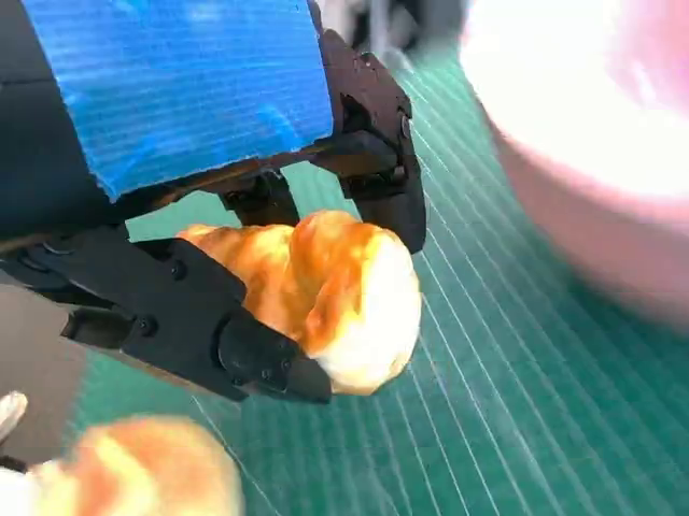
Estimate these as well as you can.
Between point (152, 400) and point (665, 334), how far is it?
[1] 23.9 cm
[2] 11.5 cm
[1]
Between point (181, 473) and point (309, 184), how far is it?
[1] 12.7 cm
[2] 21.1 cm
[2]
Between point (576, 467) and point (642, 347), how far is it?
[1] 1.7 cm
[2] 3.1 cm
[3] 5.6 cm
[3]
